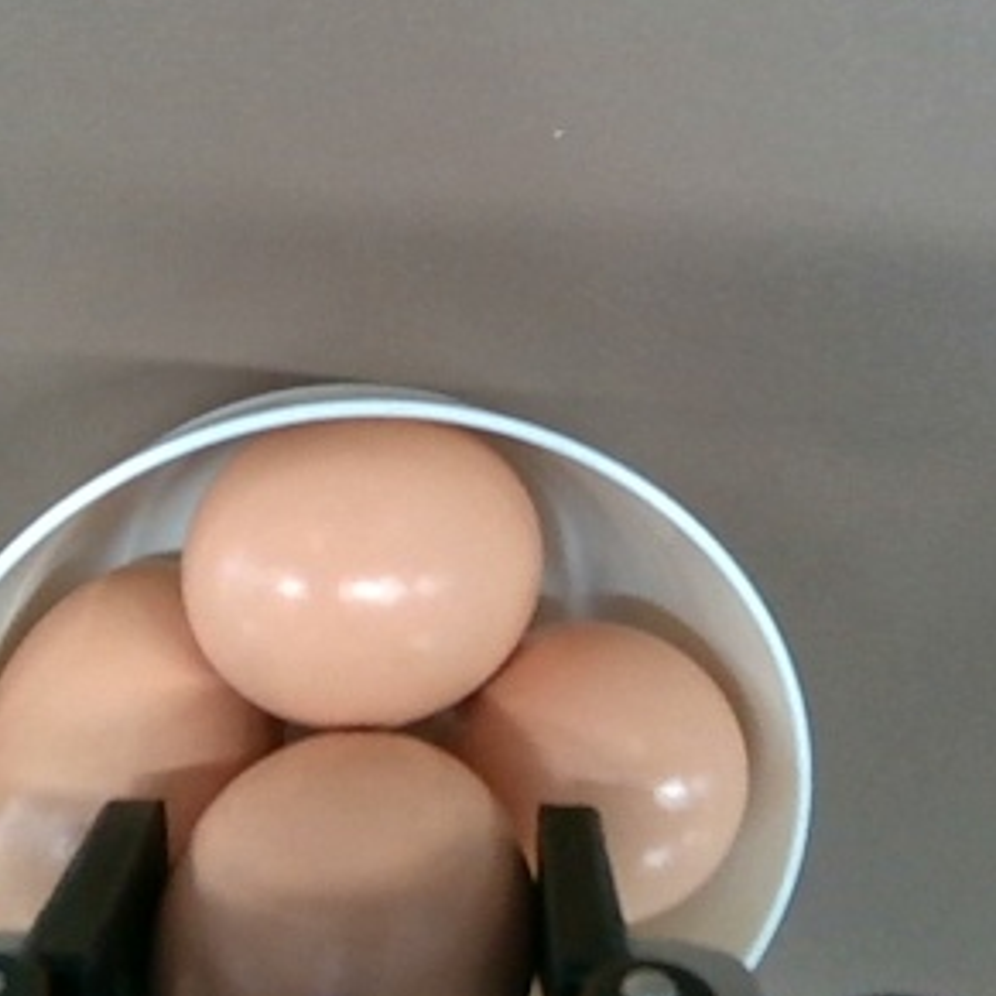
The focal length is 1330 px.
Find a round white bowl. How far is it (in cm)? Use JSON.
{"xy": [751, 658], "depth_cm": 17.9}
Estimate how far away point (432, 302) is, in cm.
19.7
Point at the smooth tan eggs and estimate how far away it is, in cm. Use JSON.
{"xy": [364, 569], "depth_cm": 15.3}
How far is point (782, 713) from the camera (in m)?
0.176
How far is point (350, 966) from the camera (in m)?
0.134
